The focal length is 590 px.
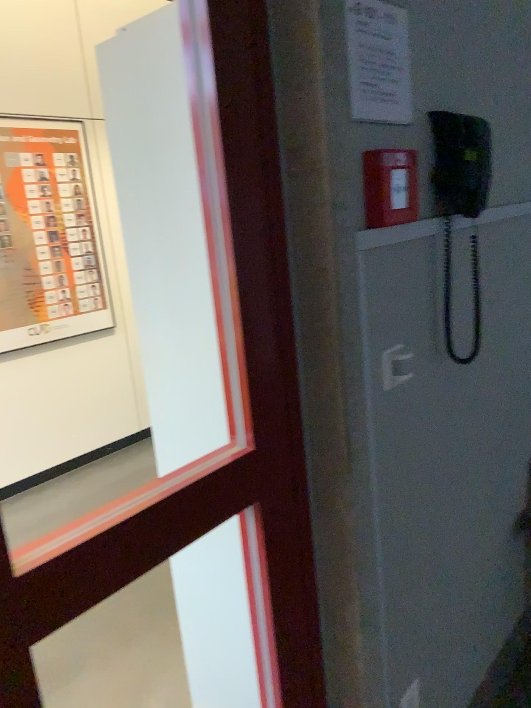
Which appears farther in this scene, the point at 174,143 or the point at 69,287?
the point at 69,287

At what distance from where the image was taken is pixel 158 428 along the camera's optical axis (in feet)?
5.11

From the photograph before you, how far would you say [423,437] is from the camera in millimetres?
1329

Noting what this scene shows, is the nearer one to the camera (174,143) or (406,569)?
(174,143)

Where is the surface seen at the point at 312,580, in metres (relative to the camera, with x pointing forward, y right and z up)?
(1.10, 0.09, -0.44)

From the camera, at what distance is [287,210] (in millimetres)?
968

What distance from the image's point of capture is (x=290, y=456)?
102 centimetres

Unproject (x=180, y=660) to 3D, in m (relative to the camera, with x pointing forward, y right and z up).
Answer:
(2.00, -0.29, -1.07)

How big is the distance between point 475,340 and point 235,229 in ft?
2.66

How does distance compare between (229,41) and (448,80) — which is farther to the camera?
(448,80)

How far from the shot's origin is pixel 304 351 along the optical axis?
1.02 meters

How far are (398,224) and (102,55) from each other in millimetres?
909

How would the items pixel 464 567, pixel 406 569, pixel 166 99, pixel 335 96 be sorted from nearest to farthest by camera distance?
pixel 335 96
pixel 166 99
pixel 406 569
pixel 464 567

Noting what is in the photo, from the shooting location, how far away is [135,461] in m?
3.83

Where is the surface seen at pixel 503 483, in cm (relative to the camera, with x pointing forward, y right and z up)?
(159, 64, -37)

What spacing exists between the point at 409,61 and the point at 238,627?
1435 mm

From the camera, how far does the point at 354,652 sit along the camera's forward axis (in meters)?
1.14

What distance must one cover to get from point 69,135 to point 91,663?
2.88 meters

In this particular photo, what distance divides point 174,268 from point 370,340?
0.55m

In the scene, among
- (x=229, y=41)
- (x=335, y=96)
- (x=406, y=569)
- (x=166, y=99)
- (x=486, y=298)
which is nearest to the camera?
(x=229, y=41)

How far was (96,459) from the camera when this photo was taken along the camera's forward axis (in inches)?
151

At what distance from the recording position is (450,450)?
1.53 metres

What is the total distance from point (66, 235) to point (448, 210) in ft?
9.43
